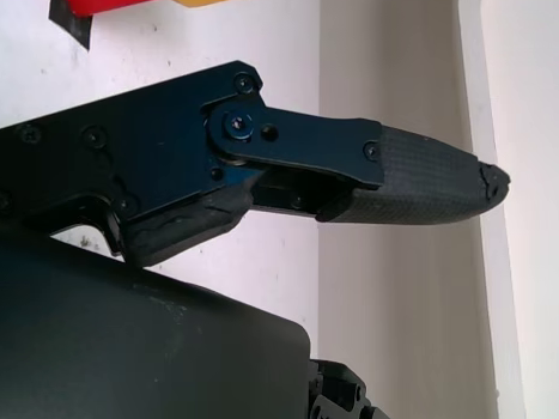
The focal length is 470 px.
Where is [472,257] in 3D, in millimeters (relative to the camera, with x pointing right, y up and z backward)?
(220, -55, -540)

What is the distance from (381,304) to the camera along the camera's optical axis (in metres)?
0.589

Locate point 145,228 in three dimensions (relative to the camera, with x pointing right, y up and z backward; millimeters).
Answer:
(-23, -3, -81)

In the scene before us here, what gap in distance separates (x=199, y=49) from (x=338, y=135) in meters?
0.315

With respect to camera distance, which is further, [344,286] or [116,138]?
[344,286]

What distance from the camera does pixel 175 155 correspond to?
0.083 meters

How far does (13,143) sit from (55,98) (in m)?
0.165

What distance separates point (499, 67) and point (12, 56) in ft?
2.109

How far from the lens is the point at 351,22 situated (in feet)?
2.556

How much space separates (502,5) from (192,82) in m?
0.739

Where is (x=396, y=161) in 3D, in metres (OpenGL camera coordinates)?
(0.024, 0.010, -0.098)

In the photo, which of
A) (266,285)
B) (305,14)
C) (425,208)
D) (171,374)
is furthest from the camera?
(305,14)

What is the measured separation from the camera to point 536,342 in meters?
0.571

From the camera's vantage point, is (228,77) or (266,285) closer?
(228,77)

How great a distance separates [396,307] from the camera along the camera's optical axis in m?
0.581

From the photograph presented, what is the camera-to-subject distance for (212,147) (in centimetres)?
8.6

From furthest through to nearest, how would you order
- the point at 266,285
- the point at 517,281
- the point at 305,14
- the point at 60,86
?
the point at 305,14 → the point at 517,281 → the point at 266,285 → the point at 60,86

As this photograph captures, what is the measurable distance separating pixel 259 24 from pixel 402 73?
0.276 metres

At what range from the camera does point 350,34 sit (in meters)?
0.773

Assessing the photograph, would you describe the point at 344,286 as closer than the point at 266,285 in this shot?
No

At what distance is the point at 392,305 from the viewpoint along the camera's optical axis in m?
0.583

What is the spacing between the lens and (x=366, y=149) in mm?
96

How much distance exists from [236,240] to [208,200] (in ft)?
1.066
